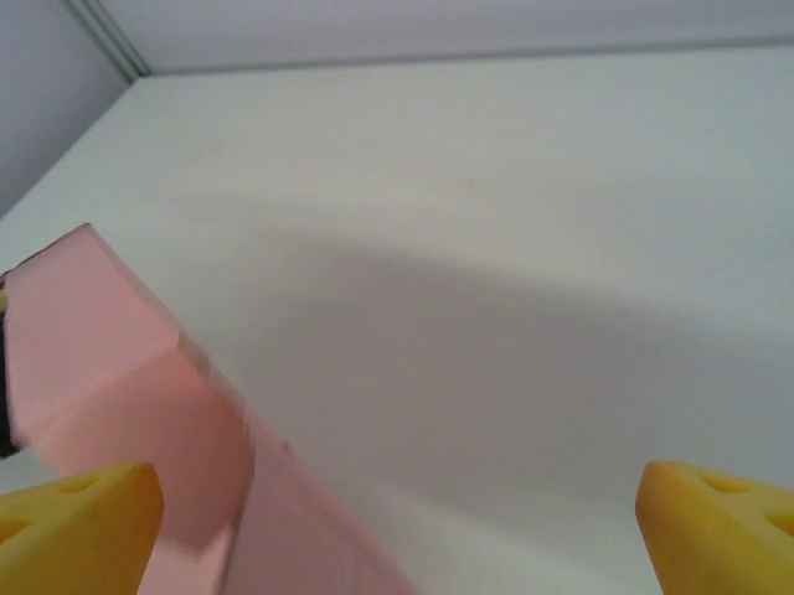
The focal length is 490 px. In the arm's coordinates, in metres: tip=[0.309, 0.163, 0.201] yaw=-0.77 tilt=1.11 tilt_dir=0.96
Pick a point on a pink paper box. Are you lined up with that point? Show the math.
Pink paper box: pixel (112, 387)
Where the gripper would land if lowered vertically: (523, 580)
Gap right in the image: about -0.069 m
Gap up in the image: about 0.024 m
Image right, in the arm's axes = (cos(yaw), sin(yaw)) = (cos(-0.77), sin(-0.77)) = (0.718, -0.696)
Image up, in the arm's axes = (-sin(yaw), cos(yaw)) = (0.696, 0.718)
Move = gap right * image right + gap up * image up = -0.069 * (0.718, -0.696) + 0.024 * (0.696, 0.718) = (-0.033, 0.065) m
Target = tip + move = (0.309, 0.163) + (-0.033, 0.065) = (0.276, 0.228) m
Length of the move = sqrt((-0.033)^2 + 0.065^2) = 0.073 m
Lined up (within 0.02 m)? 0.073 >= 0.02, so no
